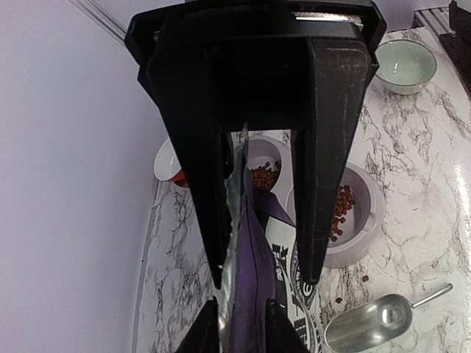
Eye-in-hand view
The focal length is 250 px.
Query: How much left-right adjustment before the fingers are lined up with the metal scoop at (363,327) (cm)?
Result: 14.9 centimeters right.
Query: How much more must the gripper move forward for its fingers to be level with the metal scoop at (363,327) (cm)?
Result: 8.3 centimeters.
